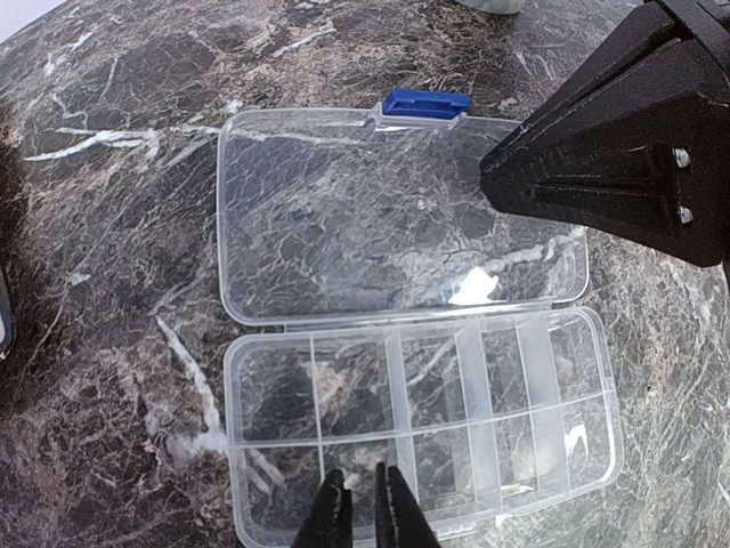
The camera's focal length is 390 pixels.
What's the distance to the spot at (314, 195) from the camera position?
About 0.148 m
What's the distance to the spot at (26, 259) from the camera position?
About 0.125 m
What's the distance to the spot at (595, 354) from the camera position?
About 0.135 m
What's the distance to the spot at (587, 204) from the camera position?
About 0.104 m
What's the distance to the spot at (505, 272) from the camera position?
About 0.144 m
What's the distance to the spot at (171, 388) from the camera position?
About 0.117 m
At what distance from the camera does the spot at (178, 210) appear?
About 0.140 m
If I drew a straight line from the spot at (178, 210) to the spot at (26, 259), how long would it be?
About 0.075 m
